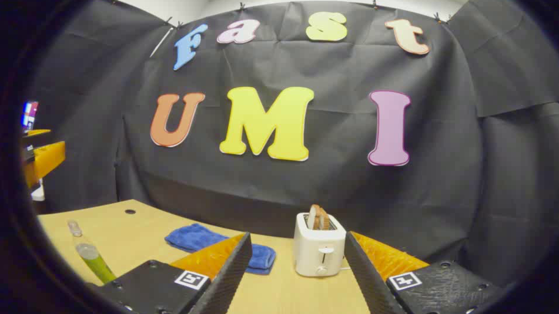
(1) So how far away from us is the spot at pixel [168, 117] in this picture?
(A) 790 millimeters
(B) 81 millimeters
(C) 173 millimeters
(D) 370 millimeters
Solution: (A) 790 millimeters
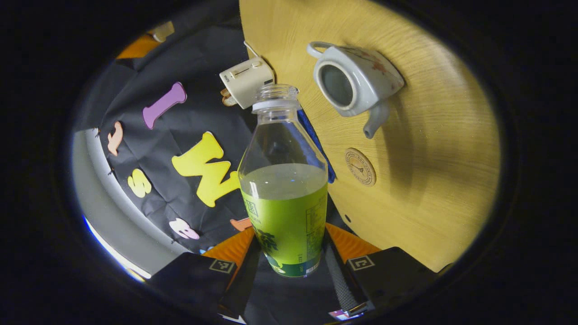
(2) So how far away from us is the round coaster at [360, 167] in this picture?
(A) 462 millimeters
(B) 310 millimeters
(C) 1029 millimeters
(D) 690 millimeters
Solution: (B) 310 millimeters
